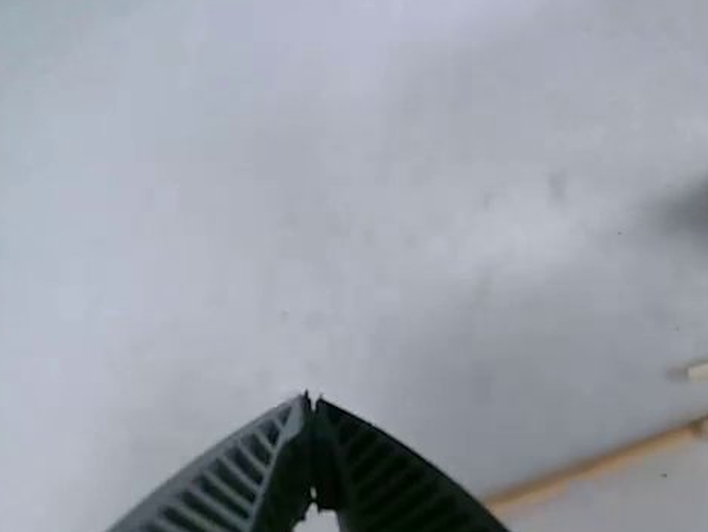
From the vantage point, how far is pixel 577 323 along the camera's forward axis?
19.9 centimetres

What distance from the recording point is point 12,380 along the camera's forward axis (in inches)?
9.99

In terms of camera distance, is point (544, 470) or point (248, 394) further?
point (248, 394)

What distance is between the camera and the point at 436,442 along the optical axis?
192mm

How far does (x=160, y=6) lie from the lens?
1.203 ft

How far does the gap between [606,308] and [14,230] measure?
0.24 metres

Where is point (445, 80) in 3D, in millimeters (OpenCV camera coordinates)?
(36, -72, 271)

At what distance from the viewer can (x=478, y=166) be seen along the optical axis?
0.795 ft

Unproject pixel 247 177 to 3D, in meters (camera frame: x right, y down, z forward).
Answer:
(-0.043, -0.035, 0.275)

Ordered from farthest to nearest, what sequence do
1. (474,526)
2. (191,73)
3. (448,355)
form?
(191,73) > (448,355) > (474,526)

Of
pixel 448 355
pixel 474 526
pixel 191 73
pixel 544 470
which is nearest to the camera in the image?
pixel 474 526

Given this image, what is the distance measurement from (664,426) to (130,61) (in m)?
0.29

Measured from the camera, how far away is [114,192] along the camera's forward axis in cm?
29.4

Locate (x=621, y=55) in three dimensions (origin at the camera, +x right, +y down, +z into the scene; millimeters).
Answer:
(96, -75, 251)

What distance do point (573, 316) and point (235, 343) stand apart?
0.359ft

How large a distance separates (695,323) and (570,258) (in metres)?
0.04

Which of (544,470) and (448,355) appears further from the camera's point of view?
(448,355)

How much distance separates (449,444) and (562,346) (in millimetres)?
43

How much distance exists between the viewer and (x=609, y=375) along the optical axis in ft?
0.62

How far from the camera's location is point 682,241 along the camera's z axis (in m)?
0.20

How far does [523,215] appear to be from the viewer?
225mm

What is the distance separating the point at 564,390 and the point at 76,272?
192mm
